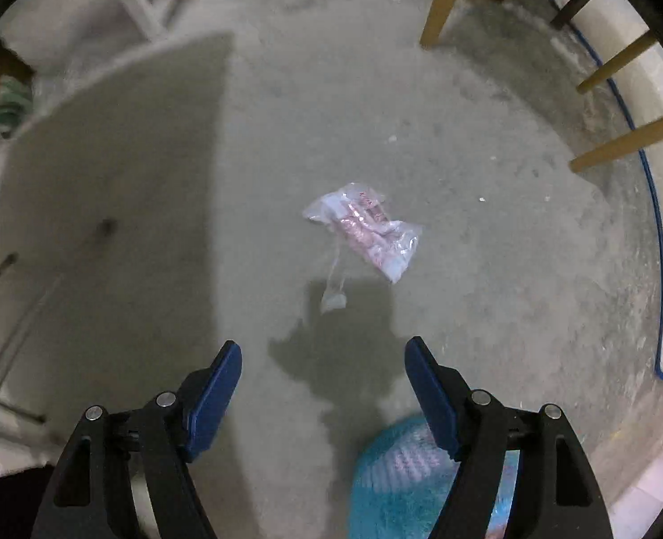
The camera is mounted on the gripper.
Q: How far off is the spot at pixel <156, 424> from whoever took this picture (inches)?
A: 2.3 inches
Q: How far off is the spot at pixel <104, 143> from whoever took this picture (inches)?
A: 7.9 inches
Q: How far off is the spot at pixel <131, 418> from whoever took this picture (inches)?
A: 2.3 inches
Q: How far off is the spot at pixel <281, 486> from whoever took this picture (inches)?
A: 6.5 inches
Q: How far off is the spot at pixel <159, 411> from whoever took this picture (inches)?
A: 2.5 inches
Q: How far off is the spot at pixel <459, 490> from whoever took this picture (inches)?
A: 1.7 inches
